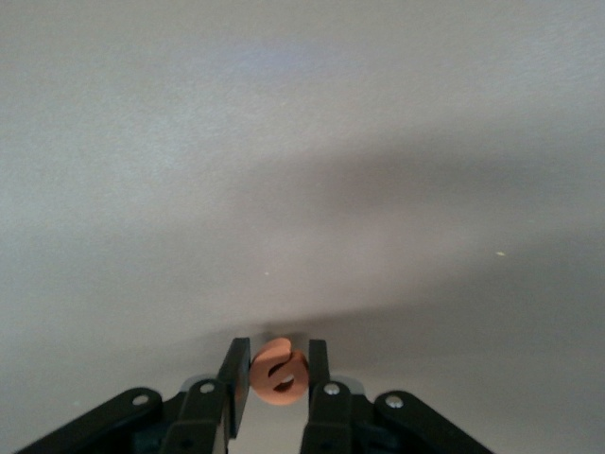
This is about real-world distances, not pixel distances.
The vector from point (x=494, y=202) to point (x=314, y=20) has a length of 11 centimetres.
Of point (x=385, y=126) and point (x=202, y=368), the one nearer the lens is point (x=385, y=126).
The camera's distance to point (x=216, y=218) comes out to 16 centimetres.
From where the picture was taken, point (x=257, y=144) is about 16 centimetres away.
Point (x=314, y=20) sits 14 centimetres from the camera.
Point (x=589, y=78) lies at roughly 14 centimetres from the camera.
